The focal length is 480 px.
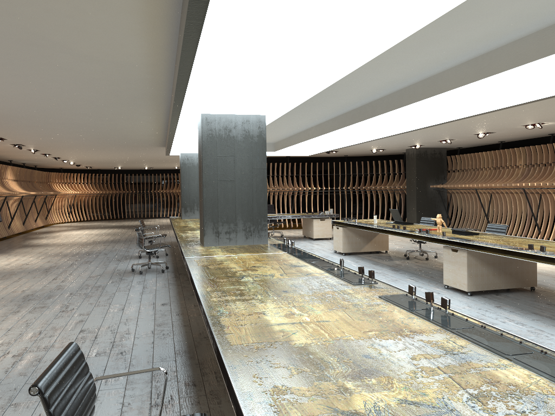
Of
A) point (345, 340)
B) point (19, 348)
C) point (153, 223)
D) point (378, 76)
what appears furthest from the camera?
point (153, 223)

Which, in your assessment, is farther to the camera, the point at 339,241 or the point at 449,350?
the point at 339,241

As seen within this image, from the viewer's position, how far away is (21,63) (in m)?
4.72

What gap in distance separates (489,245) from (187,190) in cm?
871

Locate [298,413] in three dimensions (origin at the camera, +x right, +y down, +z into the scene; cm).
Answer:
(7, 72, 162)

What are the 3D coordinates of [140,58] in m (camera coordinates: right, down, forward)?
(-1.32, -1.36, 4.60)

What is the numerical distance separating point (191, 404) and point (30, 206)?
19148mm

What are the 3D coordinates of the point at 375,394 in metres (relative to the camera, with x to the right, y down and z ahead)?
(0.36, 0.71, 1.75)

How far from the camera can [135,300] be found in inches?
261

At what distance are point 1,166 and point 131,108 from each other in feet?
37.4

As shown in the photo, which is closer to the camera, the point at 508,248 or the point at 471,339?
the point at 471,339

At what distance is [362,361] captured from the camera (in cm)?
208

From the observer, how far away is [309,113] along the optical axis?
8.06 metres

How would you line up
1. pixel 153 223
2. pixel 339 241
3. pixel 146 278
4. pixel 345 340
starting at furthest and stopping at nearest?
1. pixel 153 223
2. pixel 339 241
3. pixel 146 278
4. pixel 345 340

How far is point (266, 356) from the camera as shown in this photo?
217 cm

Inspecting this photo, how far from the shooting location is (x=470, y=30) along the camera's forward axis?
3.92 m

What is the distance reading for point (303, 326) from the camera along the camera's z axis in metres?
2.64

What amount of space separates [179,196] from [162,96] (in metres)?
20.8

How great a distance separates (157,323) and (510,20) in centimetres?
457

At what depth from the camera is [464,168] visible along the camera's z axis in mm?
15113

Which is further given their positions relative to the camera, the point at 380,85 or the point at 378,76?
the point at 380,85

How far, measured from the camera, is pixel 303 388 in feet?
5.94

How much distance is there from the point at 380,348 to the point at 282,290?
55.0 inches
